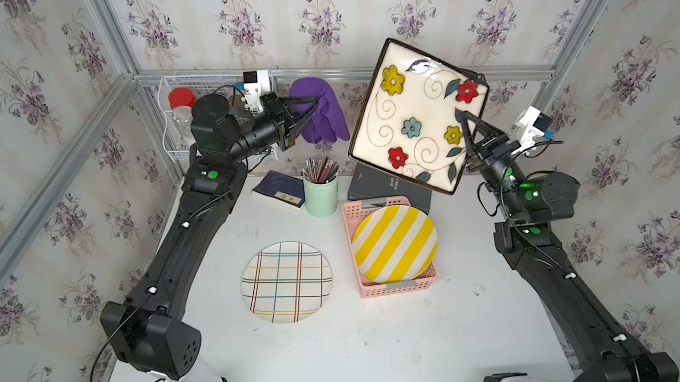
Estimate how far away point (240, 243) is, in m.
1.07
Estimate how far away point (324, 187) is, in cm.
100.0
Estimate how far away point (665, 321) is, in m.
0.69
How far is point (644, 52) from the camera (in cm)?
73.2
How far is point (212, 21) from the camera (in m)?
0.88
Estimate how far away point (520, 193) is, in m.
0.54
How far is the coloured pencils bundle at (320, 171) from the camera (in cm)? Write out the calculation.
Opposite edges: (300, 171), (339, 171)
Physical span ≈ 11.9 cm
Span in the image = 339 − 300 = 39 px
Focal length ≈ 340 px
Distance from the camera = focal length × physical span ÷ span in the image = 340 × 11.9 ÷ 39 = 103.7 cm
